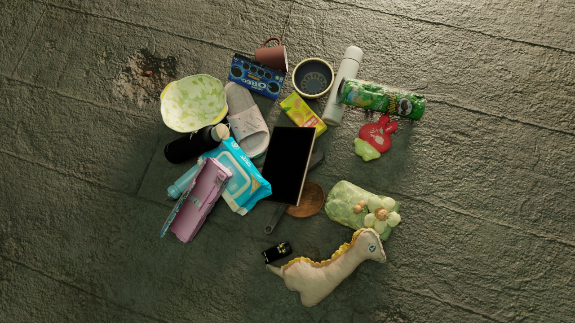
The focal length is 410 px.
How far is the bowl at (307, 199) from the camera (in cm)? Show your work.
Edge pixels: (317, 183), (293, 216)
True size ≈ 10.6 cm
Size in the image = √((317 - 293)² + (216 - 183)²) = 41 px
Depth = focal length × true size / size in the image = 410 × 10.6 / 41 = 106.0 cm
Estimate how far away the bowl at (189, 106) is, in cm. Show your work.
Edge pixels: (160, 106), (228, 106)
True size ≈ 18.9 cm
Size in the image = 228 - 160 = 68 px
Depth = focal length × true size / size in the image = 410 × 18.9 / 68 = 114.0 cm
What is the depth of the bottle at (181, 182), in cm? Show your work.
Edge pixels: (167, 194), (199, 167)
True size ≈ 11.3 cm
Size in the image = √((199 - 167)² + (194 - 167)²) = 42 px
Depth = focal length × true size / size in the image = 410 × 11.3 / 42 = 110.3 cm
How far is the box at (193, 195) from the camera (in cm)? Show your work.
Edge pixels: (212, 158), (162, 237)
True size ≈ 23.6 cm
Size in the image = √((212 - 162)² + (237 - 158)²) = 93 px
Depth = focal length × true size / size in the image = 410 × 23.6 / 93 = 104.0 cm
